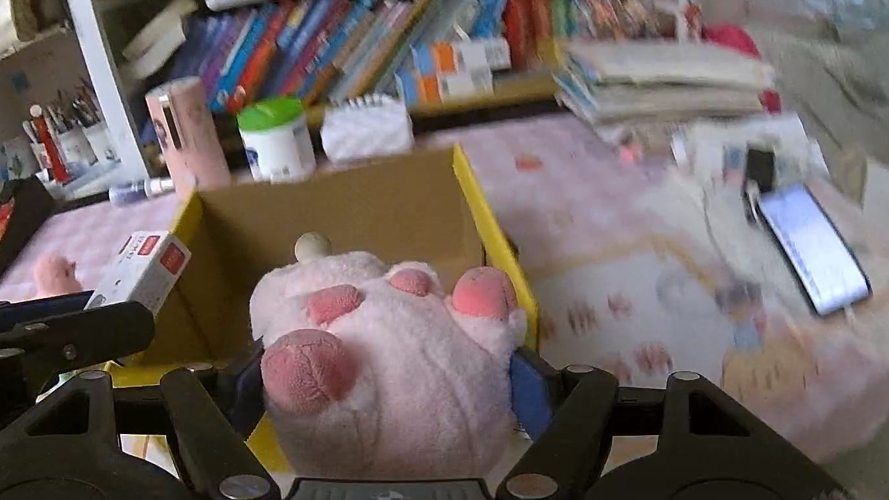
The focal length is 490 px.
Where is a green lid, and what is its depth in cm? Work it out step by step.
Pixel: (265, 114)
Endpoints: (237, 123), (301, 104)
Apparent size = sqrt((301 - 237)**2 + (123 - 104)**2) = 67 px
Physical size ~ 9.1 cm
Distance from the camera = focal length * physical size / apparent size = 490 * 9.1 / 67 = 66.6 cm
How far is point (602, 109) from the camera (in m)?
0.559
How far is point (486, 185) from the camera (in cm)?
59.0
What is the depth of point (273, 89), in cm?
76.5
